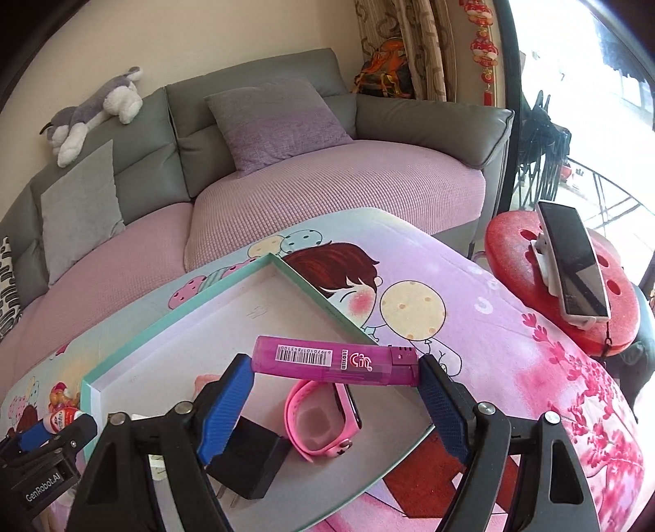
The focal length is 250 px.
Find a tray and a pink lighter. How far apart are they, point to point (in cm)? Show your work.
Tray: pixel (151, 374), depth ≈ 20.3 cm
Pink lighter: pixel (283, 357), depth ≈ 11.3 cm
Gap in the image plane ≈ 17.6 cm
Depth gap = 20.3 − 11.3 = 9.0 cm
Straight-line distance = √(gap in the image plane² + depth gap²) = √(17.6² + 9.0²) = 19.8 cm
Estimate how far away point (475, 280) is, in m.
0.233
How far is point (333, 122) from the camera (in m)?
0.728
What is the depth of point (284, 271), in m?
0.257
